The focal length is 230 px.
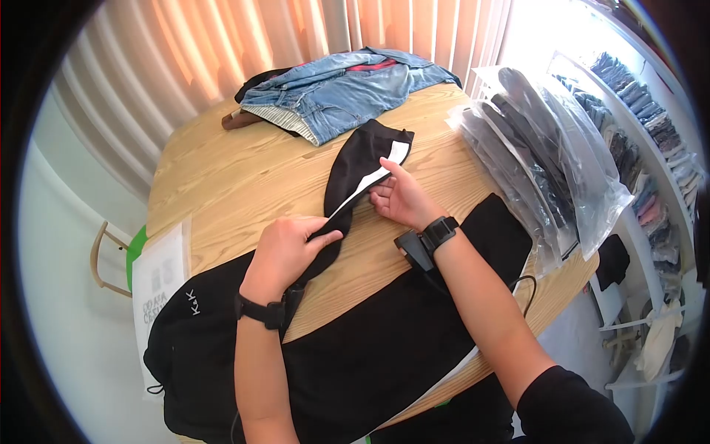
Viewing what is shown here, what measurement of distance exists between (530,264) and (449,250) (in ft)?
0.662

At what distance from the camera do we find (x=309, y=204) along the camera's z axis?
0.448 m

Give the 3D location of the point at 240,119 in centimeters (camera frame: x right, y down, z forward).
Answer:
(-39.9, -35.1, 57.5)

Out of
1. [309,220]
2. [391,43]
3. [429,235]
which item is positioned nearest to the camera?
[309,220]

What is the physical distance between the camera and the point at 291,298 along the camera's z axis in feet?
0.965

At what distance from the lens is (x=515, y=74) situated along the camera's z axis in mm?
275

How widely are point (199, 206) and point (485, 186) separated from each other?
0.690 meters

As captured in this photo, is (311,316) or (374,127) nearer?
(311,316)

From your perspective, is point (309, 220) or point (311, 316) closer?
point (309, 220)

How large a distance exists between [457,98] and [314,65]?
1.573 ft

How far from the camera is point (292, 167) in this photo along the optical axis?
50.0 centimetres

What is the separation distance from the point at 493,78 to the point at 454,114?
0.165 meters

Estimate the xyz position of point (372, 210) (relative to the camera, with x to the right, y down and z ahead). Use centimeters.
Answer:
(1.1, -4.0, 43.7)

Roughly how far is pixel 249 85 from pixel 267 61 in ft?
0.930

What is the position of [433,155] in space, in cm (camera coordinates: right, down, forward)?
(15.3, -17.3, 48.6)

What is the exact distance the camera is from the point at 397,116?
557mm

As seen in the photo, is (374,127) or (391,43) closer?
(374,127)

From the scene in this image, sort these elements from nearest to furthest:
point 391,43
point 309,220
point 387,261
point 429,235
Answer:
point 309,220 < point 429,235 < point 387,261 < point 391,43

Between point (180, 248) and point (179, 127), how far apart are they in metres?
0.673

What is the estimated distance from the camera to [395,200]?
41.5cm

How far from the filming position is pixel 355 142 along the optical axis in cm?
49.9

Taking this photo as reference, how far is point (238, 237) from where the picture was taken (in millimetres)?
423

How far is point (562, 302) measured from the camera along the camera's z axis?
32.4cm
